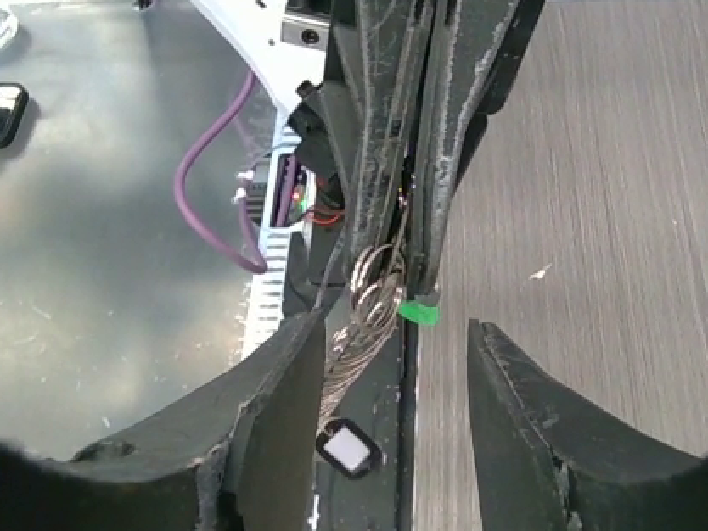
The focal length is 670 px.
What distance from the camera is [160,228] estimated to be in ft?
1.991

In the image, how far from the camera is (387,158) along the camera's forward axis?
0.161 m

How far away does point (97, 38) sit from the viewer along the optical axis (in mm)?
727

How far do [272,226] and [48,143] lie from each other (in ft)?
0.833

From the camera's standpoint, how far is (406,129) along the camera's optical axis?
0.162 metres

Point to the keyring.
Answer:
[362,341]

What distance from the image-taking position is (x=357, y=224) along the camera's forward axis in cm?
16.5

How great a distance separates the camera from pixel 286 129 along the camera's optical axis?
63.7cm

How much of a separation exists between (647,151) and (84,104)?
0.550 meters

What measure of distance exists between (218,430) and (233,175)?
55.5cm

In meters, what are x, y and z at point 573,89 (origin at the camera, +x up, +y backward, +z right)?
(0.169, -0.618, 0.210)

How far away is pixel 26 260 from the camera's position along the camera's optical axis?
24.01 inches

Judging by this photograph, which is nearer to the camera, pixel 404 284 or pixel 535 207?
pixel 404 284

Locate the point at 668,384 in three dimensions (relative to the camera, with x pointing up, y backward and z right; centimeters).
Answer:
(-9.0, -48.5, 23.7)

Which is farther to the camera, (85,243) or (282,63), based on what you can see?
(85,243)

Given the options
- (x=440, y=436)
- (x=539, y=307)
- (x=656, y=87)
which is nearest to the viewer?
(x=440, y=436)

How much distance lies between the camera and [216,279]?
0.576m

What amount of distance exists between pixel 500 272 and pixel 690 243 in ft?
0.528
